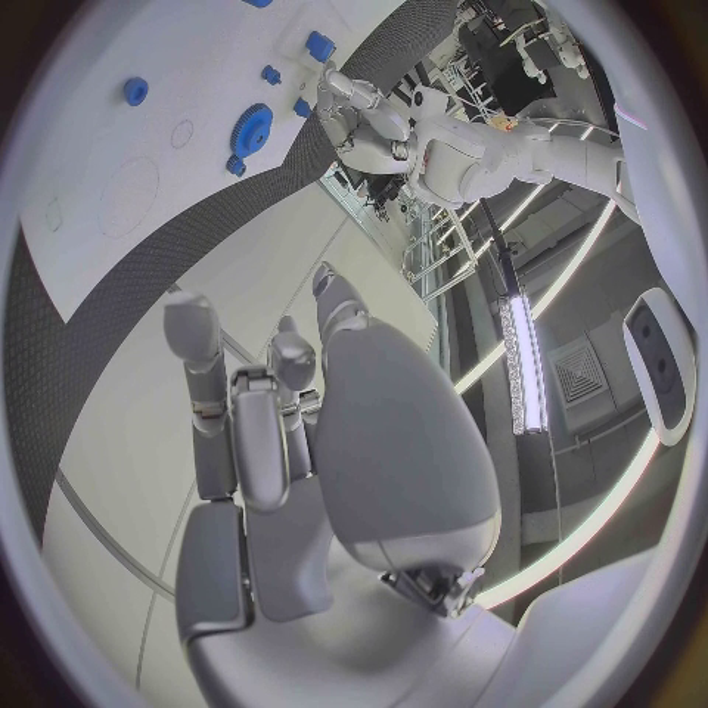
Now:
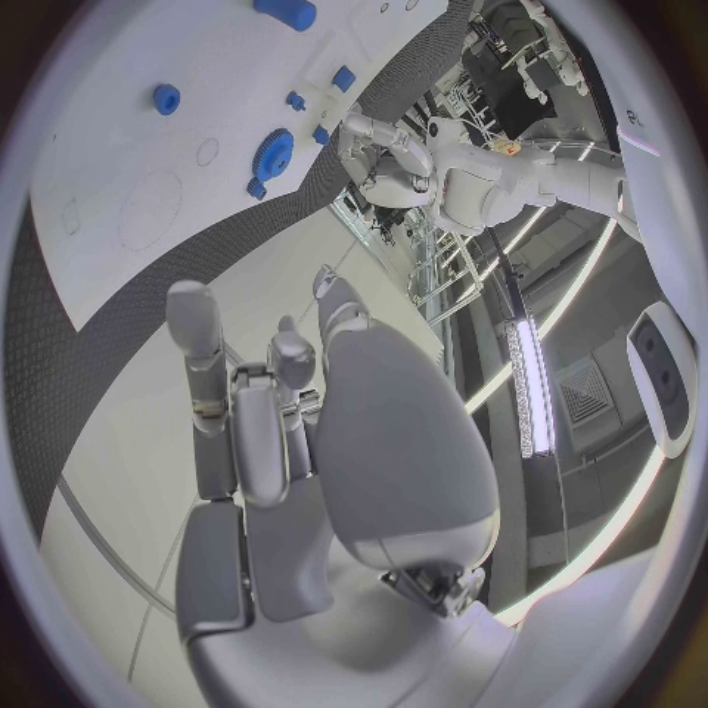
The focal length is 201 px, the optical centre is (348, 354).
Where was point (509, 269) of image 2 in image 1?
[503, 245]
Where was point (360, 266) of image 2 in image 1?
[352, 242]
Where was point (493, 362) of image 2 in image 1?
[487, 339]
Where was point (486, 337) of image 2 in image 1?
[480, 313]
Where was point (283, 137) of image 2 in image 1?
[260, 112]
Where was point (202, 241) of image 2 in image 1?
[184, 222]
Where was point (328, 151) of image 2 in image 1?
[311, 124]
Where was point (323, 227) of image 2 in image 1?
[313, 204]
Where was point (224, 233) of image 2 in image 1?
[206, 213]
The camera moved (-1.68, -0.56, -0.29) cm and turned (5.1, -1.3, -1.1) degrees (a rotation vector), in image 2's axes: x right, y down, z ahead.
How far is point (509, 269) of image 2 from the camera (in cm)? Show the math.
In image 1: (503, 245)
Lens distortion: too large to triangulate
Depth by eye ≈ 60.5 cm
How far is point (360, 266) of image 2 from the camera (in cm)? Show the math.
In image 1: (352, 242)
Lens distortion: too large to triangulate
Depth by eye ≈ 140.5 cm
